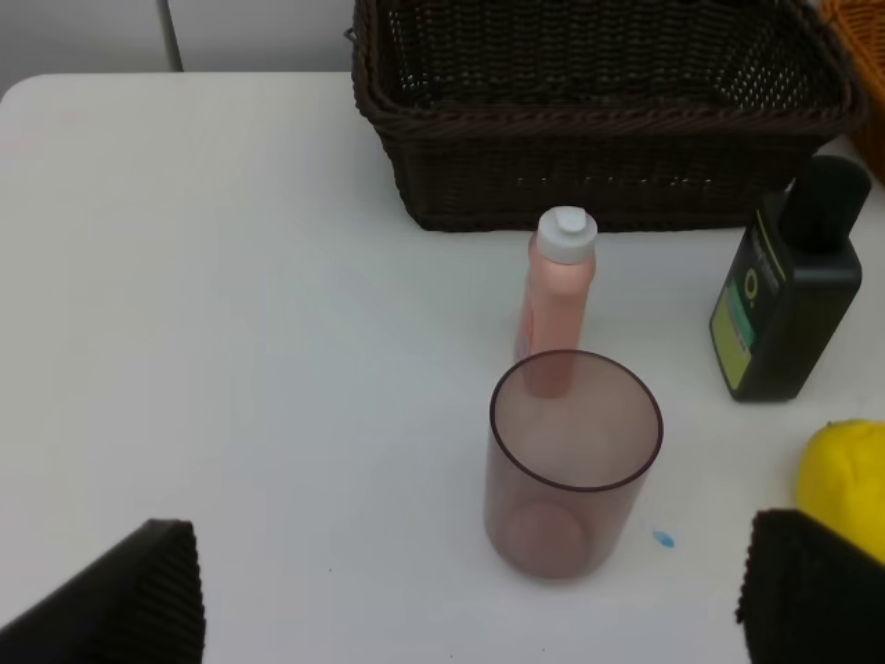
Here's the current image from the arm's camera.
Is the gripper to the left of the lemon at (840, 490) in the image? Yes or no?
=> yes
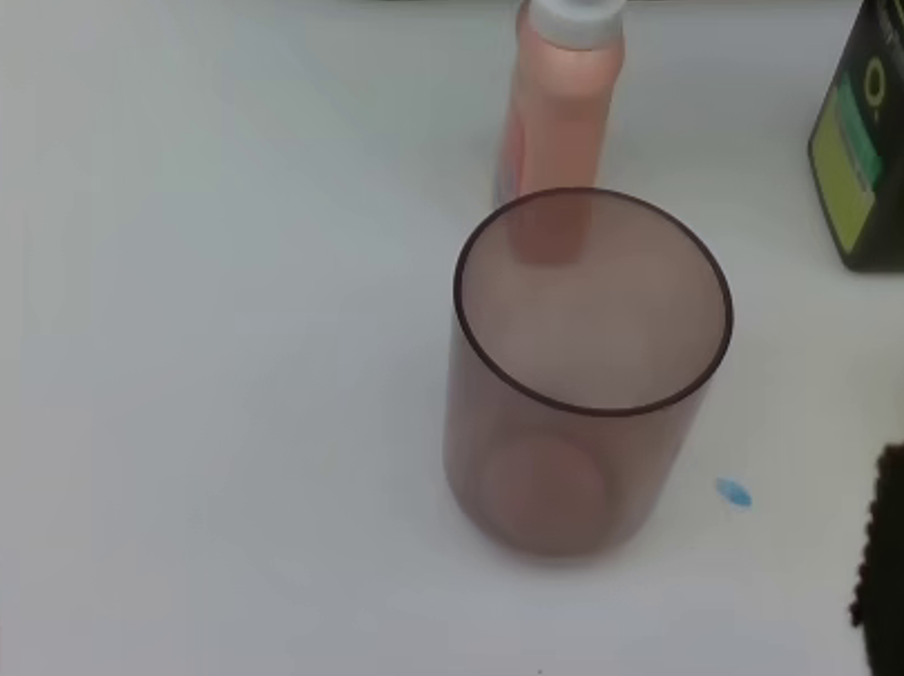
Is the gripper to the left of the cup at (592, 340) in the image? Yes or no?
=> yes
